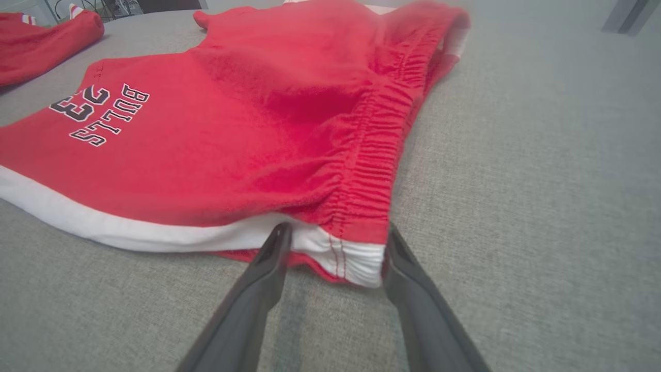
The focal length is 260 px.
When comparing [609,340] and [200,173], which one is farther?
[200,173]

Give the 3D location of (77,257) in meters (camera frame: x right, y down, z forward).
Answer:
(-0.128, 0.037, 0.124)

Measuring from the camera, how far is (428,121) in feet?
0.520

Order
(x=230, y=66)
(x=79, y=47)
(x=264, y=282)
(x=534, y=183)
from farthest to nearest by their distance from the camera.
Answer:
(x=79, y=47)
(x=230, y=66)
(x=534, y=183)
(x=264, y=282)

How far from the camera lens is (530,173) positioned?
0.427 feet

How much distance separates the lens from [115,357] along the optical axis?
0.096 metres

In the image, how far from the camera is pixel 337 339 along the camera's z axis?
93 mm

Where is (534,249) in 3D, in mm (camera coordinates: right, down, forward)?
(88, 28, 108)

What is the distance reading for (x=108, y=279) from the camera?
11.6 centimetres

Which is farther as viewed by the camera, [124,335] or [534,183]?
[534,183]

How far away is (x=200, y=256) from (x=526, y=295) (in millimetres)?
140

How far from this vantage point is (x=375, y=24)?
0.608 feet

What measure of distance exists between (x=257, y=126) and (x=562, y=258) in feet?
0.539

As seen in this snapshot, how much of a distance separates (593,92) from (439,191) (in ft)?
0.498

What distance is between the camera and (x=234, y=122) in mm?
159

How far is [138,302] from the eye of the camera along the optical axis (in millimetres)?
109

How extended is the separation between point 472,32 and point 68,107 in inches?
13.68

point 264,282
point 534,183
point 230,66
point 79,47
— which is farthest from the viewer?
point 79,47

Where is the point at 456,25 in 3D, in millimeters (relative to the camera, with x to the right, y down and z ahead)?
(84, -106, 166)

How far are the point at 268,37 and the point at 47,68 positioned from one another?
0.290 m

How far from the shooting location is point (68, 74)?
0.877 ft

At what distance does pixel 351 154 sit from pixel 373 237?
0.036 metres
